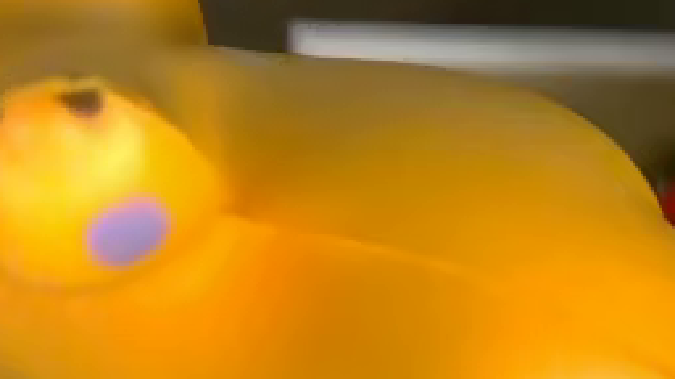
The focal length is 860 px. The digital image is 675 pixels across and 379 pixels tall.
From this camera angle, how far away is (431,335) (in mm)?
72

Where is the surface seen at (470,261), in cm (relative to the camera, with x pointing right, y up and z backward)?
(1.2, -0.6, -7.3)

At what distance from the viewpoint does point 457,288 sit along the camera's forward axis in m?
0.072

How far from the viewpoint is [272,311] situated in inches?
2.94

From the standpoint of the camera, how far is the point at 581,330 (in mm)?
72

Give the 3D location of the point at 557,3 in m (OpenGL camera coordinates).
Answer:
(0.092, 0.076, -0.355)

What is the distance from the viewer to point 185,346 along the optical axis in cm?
7.6

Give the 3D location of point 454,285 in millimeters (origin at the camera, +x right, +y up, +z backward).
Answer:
(10, -8, -72)

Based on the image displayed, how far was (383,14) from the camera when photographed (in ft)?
1.167

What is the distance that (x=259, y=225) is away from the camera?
7.6 cm

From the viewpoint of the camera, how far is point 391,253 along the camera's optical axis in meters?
0.073

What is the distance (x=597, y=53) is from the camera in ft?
0.815
